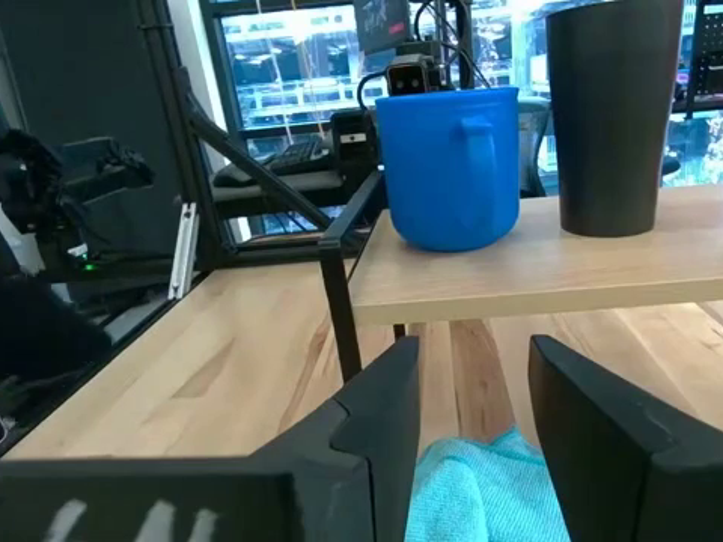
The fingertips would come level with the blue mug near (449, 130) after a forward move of 172 mm.
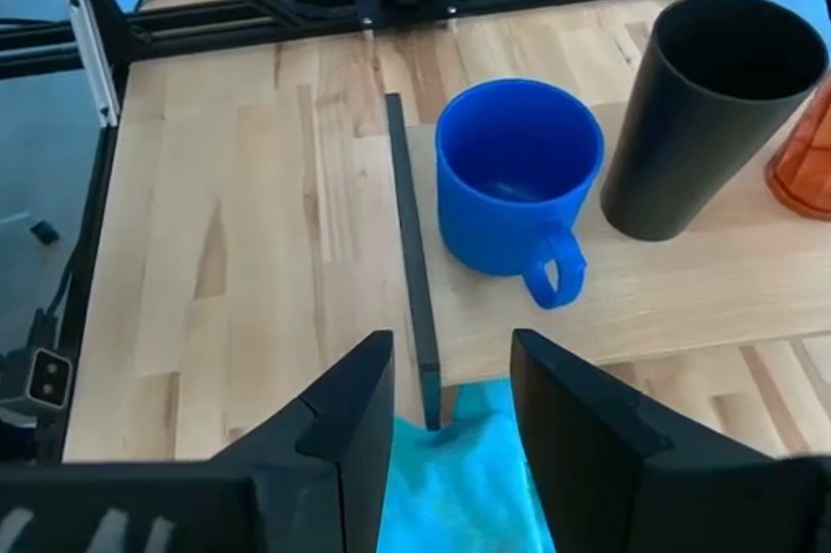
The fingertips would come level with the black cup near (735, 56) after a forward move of 199 mm.
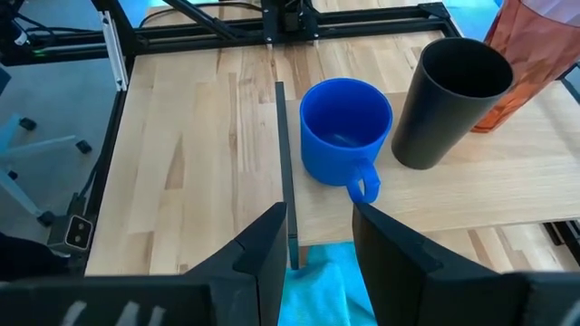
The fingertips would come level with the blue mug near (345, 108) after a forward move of 225 mm.
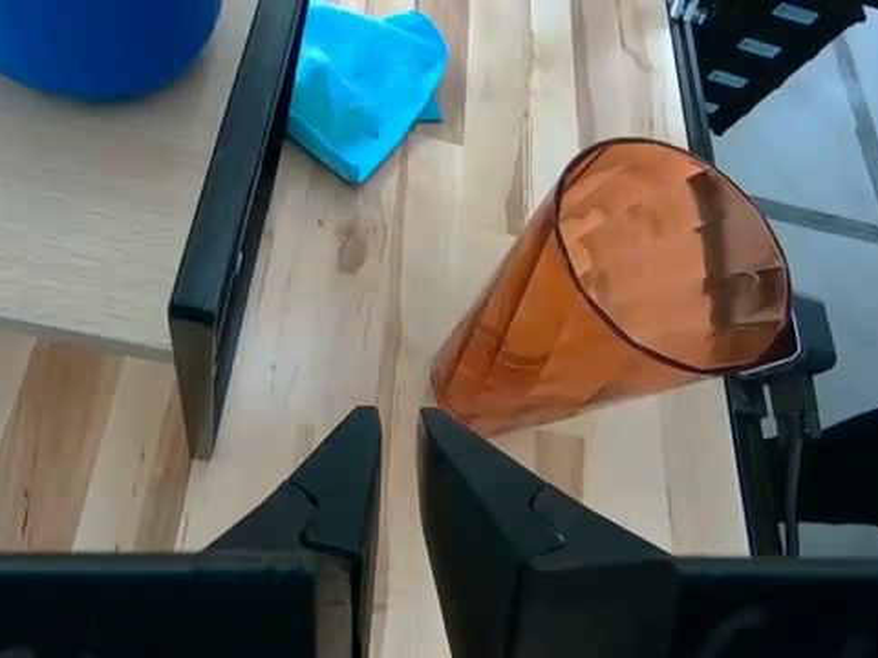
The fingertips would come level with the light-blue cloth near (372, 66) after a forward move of 338 mm.
